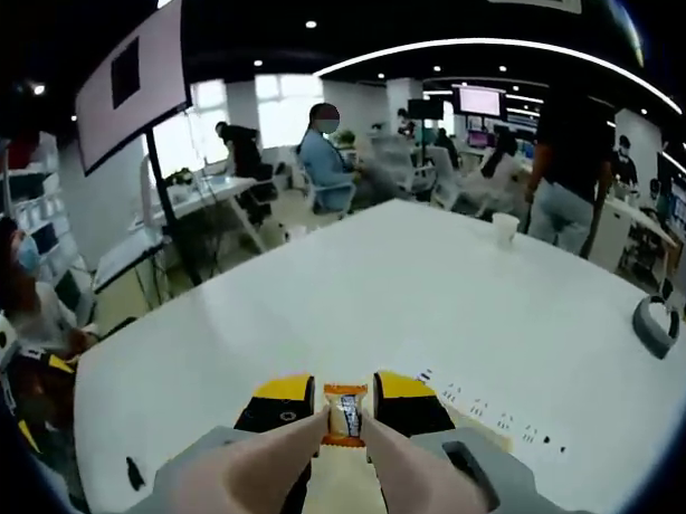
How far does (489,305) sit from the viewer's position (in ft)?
1.16

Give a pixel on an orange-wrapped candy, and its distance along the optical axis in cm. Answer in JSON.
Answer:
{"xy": [344, 413], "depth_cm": 9.1}

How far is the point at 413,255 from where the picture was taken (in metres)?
0.53

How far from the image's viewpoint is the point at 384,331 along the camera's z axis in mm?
340

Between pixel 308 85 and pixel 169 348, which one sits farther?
pixel 308 85

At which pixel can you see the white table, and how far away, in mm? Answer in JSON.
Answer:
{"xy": [453, 312], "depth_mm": 355}

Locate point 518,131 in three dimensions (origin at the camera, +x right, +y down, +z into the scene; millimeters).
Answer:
(4113, -3010, 3827)

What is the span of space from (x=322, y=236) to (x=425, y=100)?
3.38m

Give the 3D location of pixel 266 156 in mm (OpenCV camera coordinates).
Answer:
(-835, -1098, 2333)

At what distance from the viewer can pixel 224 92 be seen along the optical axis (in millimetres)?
3254

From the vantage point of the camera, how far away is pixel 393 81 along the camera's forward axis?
184.36 inches

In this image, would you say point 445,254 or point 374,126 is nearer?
point 445,254

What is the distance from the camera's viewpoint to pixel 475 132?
205.7cm

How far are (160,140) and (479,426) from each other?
4718 mm

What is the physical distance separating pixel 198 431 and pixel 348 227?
626mm

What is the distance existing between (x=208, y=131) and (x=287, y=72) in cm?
215.2

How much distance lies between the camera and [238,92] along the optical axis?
3442mm

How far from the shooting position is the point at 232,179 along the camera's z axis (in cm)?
216.1
